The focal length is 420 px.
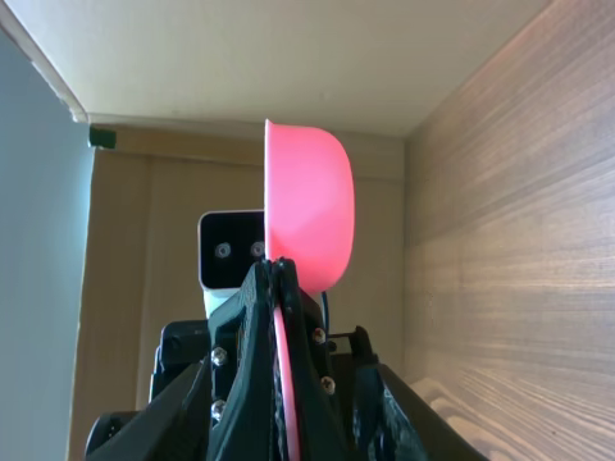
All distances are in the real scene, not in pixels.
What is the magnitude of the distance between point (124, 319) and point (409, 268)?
65.4 centimetres

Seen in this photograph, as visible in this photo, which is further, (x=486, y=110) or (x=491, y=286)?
(x=486, y=110)

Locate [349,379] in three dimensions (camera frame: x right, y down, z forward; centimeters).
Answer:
(1.9, 6.7, 18.7)

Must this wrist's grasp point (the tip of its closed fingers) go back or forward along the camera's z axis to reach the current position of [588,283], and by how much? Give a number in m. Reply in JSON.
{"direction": "forward", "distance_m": 0.376}

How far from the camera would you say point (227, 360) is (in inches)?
6.22

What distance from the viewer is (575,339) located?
48.2cm

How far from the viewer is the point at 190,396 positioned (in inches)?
2.92

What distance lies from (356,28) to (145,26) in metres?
0.323

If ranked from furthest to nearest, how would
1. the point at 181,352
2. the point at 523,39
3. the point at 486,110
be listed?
the point at 486,110 > the point at 523,39 > the point at 181,352

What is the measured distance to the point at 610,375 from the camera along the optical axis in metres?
0.437

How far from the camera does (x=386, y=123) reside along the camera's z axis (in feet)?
3.125

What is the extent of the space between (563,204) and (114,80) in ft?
2.536

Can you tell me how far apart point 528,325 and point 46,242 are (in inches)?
107.32

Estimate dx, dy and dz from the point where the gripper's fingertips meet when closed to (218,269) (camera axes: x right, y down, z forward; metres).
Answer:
(-0.040, -0.015, 0.111)

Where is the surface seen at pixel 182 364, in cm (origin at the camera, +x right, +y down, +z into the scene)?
(-5.3, 5.7, 17.3)

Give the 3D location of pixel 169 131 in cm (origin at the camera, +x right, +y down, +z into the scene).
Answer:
(-32.3, -23.2, 95.7)

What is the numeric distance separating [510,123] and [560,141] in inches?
4.39

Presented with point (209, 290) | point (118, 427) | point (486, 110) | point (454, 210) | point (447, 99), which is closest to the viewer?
point (209, 290)

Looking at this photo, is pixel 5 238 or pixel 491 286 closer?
pixel 491 286

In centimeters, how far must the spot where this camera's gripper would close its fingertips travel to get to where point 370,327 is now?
90.4

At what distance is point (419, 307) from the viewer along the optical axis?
89.0 cm

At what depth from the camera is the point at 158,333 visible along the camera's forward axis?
3.029ft

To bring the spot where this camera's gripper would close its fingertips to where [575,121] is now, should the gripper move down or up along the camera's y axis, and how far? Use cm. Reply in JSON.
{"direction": "up", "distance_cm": 16.5}

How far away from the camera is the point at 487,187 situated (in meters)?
0.674

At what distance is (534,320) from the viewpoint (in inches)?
21.67

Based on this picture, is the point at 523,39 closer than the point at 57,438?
Yes

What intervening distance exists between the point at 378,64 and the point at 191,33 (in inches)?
12.38
